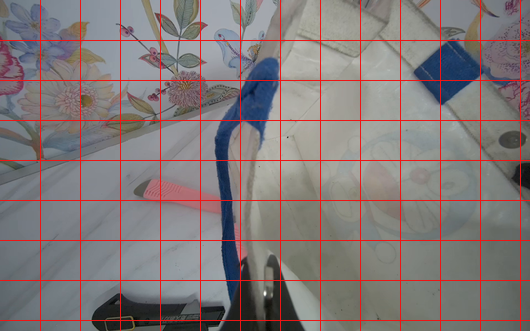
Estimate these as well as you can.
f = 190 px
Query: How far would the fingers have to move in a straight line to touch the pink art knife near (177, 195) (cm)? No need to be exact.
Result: 26 centimeters.
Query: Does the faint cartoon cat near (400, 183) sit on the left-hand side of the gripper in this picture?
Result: No.
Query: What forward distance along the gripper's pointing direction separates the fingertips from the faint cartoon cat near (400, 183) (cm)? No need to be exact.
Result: 12 centimeters.
